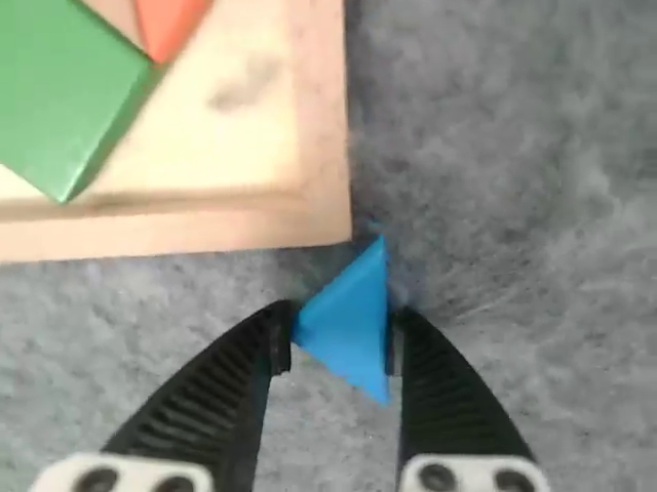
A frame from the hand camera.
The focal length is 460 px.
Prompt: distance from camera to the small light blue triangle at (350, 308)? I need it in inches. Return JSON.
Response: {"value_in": 4.7}

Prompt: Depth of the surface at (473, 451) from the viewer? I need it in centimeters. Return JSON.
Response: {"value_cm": 8.2}

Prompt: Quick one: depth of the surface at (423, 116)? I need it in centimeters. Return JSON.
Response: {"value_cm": 10.0}

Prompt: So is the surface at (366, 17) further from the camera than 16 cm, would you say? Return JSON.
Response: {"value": false}

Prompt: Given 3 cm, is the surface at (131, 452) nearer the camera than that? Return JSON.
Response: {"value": false}

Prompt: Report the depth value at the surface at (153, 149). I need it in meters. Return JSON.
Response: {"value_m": 0.118}

